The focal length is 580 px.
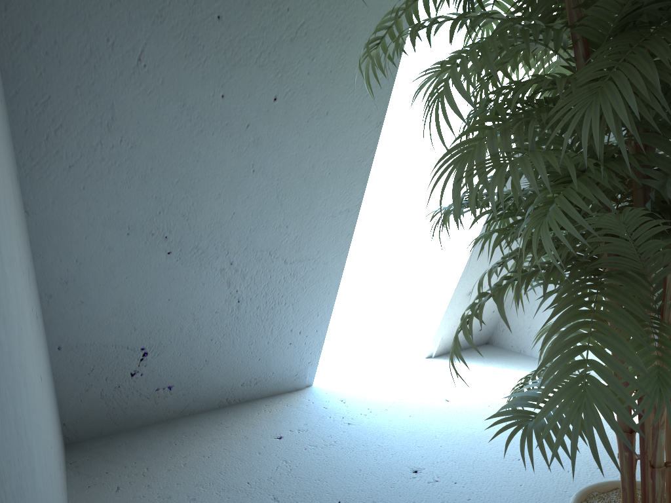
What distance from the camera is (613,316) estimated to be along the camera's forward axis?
92 cm

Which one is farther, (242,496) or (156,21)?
(242,496)

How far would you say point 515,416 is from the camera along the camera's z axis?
3.47 ft

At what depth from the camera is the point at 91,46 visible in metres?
1.44

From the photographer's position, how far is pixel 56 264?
1814 mm

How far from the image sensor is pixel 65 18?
1.38 meters

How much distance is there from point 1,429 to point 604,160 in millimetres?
949

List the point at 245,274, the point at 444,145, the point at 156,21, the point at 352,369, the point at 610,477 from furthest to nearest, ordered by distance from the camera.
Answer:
the point at 352,369, the point at 245,274, the point at 610,477, the point at 156,21, the point at 444,145

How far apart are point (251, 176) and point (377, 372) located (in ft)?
4.83

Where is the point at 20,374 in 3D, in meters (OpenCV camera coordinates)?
(-0.47, 0.18, 0.87)

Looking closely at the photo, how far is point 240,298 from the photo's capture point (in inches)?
88.8

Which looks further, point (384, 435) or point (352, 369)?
point (352, 369)

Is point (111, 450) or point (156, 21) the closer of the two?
point (156, 21)

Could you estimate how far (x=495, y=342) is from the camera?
10.8 feet

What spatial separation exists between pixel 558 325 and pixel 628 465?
1.22 ft

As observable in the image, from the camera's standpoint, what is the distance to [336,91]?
1820 mm

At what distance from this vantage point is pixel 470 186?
89 centimetres

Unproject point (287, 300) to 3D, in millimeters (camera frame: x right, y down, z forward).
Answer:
(-194, 200, 2377)

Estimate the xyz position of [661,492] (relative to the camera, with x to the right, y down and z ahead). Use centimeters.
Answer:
(60, 45, 108)

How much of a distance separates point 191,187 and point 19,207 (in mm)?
528

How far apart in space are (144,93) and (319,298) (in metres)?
1.17

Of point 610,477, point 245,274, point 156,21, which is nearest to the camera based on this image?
point 156,21

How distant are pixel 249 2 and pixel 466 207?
31.5 inches
